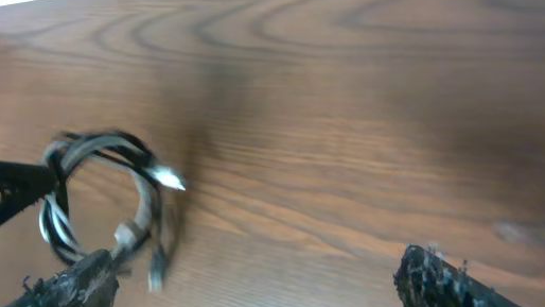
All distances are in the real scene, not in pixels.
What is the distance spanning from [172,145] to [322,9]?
234 millimetres

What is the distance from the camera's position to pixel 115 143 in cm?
25.4

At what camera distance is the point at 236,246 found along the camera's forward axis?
334 mm

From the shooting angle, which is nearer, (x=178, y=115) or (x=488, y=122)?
(x=488, y=122)

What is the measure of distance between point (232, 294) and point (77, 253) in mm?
143

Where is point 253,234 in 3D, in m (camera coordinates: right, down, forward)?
(-0.019, 0.078, 0.333)

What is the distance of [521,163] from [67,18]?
2.235ft

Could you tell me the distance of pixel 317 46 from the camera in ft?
1.256

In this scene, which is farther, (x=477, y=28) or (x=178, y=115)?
(x=178, y=115)

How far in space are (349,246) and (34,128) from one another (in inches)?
19.83

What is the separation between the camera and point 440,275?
0.271 ft

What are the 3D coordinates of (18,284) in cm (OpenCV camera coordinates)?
(-32.9, 16.9, 41.7)

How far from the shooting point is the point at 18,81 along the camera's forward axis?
57.6 centimetres

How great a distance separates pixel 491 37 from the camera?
0.321 metres

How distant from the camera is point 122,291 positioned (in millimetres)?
361

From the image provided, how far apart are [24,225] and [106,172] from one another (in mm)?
151

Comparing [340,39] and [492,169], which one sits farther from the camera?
[340,39]

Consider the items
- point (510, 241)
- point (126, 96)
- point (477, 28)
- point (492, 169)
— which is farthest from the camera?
point (126, 96)

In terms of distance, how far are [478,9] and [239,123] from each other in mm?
256

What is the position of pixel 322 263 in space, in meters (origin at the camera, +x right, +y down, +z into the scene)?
(0.043, 0.096, 0.302)

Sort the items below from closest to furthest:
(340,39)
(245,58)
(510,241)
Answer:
1. (510,241)
2. (340,39)
3. (245,58)

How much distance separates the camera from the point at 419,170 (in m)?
0.303

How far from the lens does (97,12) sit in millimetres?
559
